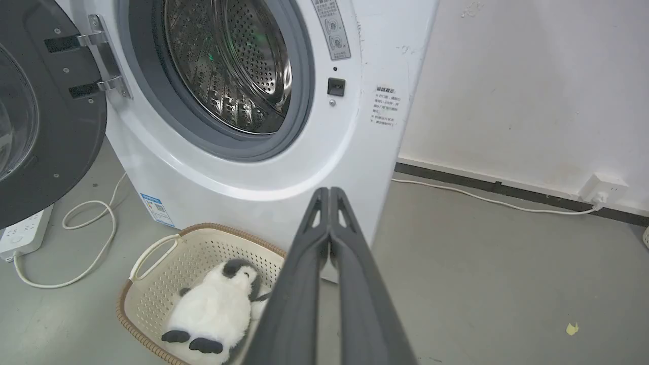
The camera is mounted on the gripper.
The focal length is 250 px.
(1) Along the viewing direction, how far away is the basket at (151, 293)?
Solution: 50.5 centimetres.
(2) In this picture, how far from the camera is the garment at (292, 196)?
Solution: No garment visible.
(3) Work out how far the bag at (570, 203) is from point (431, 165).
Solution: Not in the image.
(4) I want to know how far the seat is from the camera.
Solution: Not in frame.
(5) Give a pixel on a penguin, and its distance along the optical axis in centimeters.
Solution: (215, 307), 46.2 centimetres
